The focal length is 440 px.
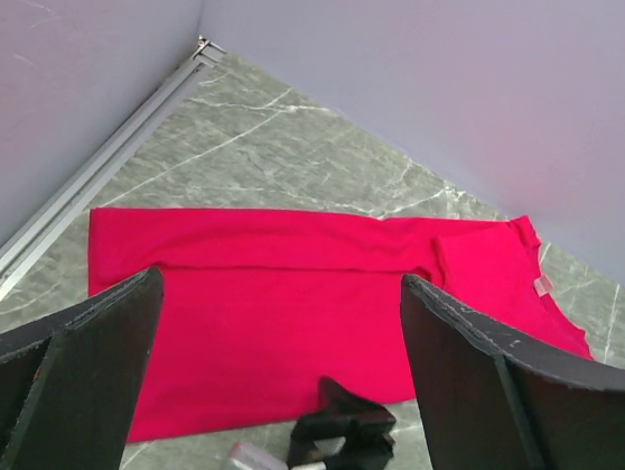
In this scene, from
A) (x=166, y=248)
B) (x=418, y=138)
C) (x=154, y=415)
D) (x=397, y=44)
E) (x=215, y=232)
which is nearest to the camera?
(x=154, y=415)

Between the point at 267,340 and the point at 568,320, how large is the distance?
1.580 ft

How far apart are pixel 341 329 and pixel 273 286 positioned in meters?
0.094

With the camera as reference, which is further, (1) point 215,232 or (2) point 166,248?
(1) point 215,232

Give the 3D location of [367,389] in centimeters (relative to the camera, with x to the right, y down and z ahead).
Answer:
(6.2, 17.3, 49.4)

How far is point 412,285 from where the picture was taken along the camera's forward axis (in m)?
0.137

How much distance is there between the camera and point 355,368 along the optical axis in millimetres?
502

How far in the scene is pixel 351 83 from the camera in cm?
66.4

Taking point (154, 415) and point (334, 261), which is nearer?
point (154, 415)

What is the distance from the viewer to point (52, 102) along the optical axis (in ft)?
1.319

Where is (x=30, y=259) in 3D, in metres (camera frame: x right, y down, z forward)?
(-0.281, 0.025, 0.424)

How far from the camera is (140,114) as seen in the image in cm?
57.4

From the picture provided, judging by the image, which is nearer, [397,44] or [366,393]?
[366,393]

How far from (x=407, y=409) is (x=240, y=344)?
206 mm

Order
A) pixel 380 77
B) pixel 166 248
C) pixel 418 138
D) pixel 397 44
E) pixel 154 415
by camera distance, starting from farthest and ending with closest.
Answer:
pixel 418 138 → pixel 380 77 → pixel 397 44 → pixel 166 248 → pixel 154 415

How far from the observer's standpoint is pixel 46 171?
454 millimetres

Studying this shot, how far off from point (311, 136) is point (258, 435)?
1.372 ft

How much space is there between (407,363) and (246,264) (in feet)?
0.739

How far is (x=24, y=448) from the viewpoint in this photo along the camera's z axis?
7.5 centimetres

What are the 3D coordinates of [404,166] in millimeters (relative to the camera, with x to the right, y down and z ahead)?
(148, -110, 708)

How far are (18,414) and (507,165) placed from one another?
2.347 feet

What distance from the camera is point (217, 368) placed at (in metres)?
0.440

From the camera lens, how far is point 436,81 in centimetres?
61.8
